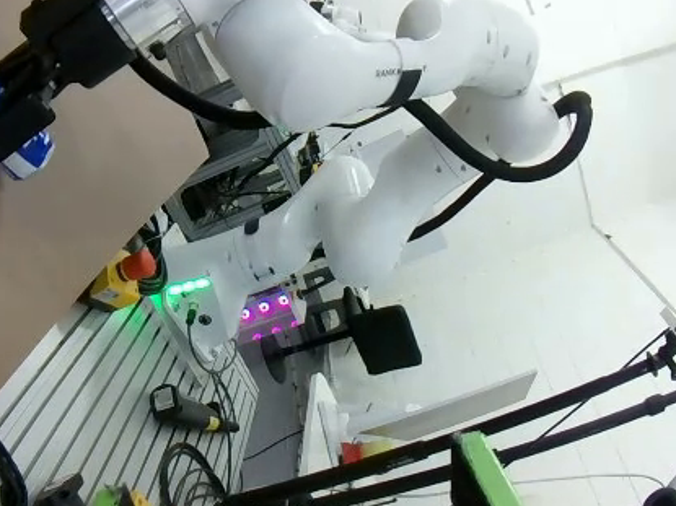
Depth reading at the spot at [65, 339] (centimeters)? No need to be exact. Depth: 69 cm.
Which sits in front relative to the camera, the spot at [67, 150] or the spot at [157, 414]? The spot at [67, 150] is in front.
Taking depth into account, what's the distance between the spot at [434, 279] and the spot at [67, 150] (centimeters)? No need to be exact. About 476 cm, straight-line.
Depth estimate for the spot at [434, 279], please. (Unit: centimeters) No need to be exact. Its depth is about 520 cm.
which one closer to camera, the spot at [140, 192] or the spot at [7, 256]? The spot at [7, 256], I think.
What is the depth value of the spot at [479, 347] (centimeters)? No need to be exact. About 408 cm from the camera.
